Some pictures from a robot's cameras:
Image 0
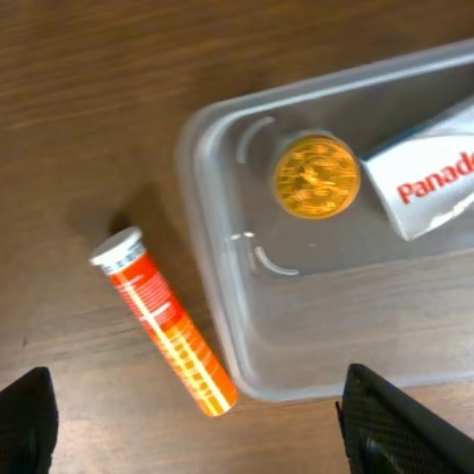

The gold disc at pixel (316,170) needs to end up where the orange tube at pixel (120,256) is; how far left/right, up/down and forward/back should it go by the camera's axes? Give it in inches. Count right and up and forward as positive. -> [-4.1, -1.7, 1.9]
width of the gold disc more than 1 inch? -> Yes
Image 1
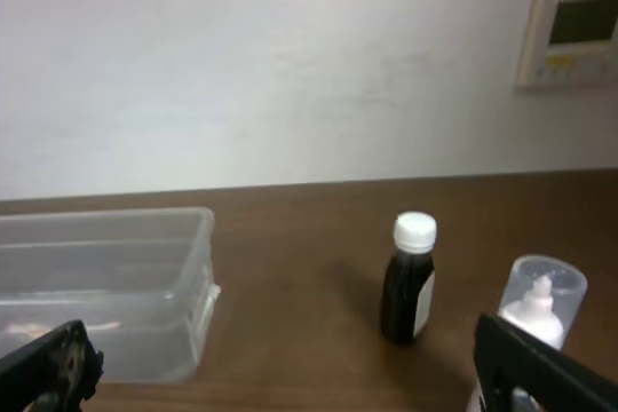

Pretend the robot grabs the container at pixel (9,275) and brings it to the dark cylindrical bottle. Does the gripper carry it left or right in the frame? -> right
